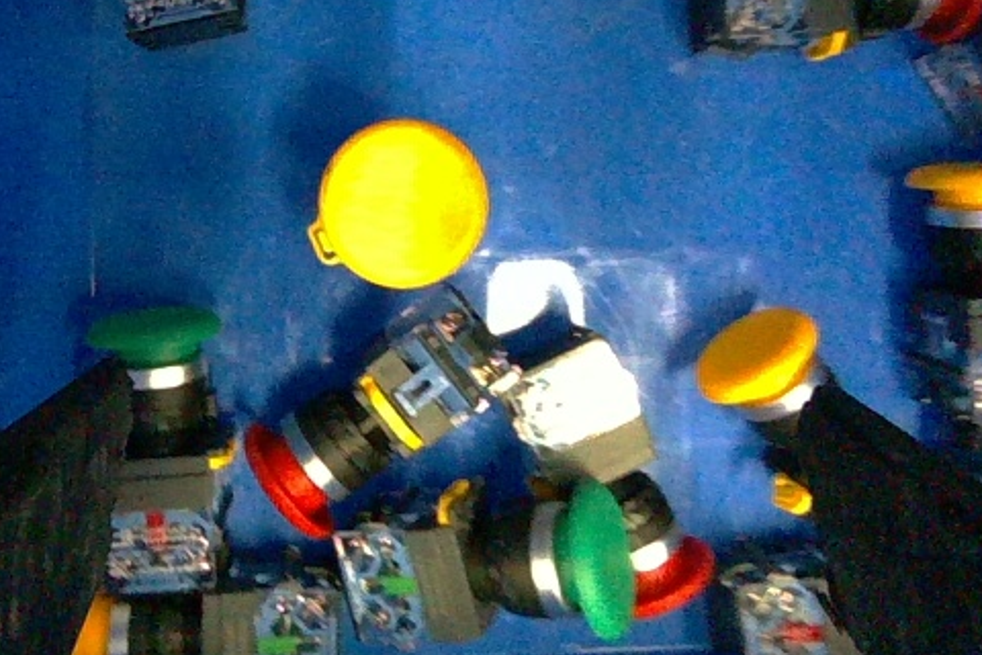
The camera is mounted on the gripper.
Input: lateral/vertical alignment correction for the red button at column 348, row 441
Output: 0.8 in left / 3.7 in down.
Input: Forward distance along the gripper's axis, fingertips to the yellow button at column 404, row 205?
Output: 3.2 in.
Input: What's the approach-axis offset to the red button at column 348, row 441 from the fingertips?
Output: 3.3 in.
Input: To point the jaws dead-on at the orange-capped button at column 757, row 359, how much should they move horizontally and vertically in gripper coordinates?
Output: 3.8 in right / 3.2 in down.
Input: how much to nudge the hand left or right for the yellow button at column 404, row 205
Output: 0.2 in left.
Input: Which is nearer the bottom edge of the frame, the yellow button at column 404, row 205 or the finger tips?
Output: The finger tips.
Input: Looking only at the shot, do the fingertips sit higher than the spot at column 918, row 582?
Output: Yes.
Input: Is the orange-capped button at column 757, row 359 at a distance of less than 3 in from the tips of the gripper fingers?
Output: No.
